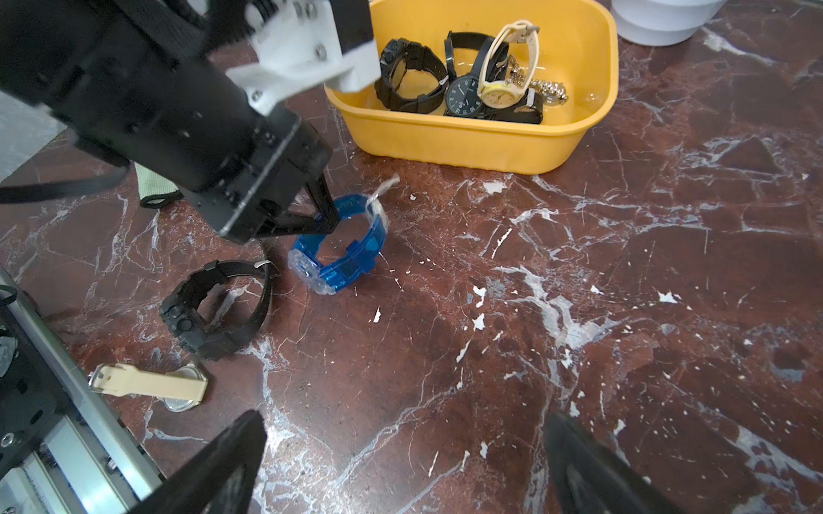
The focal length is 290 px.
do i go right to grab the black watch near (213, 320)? no
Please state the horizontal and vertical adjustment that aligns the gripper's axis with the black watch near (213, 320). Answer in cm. left 17.2 cm, down 7.6 cm
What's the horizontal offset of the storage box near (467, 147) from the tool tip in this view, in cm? right 5.5 cm
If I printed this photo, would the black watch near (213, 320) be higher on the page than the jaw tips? yes
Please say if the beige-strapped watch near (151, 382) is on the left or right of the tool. left
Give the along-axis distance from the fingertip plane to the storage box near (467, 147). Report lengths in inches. about 8.0 in
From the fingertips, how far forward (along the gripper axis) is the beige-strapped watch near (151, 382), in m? about 0.093 m
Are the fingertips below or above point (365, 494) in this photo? above
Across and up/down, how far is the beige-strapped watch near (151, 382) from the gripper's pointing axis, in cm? left 19.1 cm, down 8.8 cm
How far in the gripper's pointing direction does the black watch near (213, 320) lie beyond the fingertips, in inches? about 5.8 in
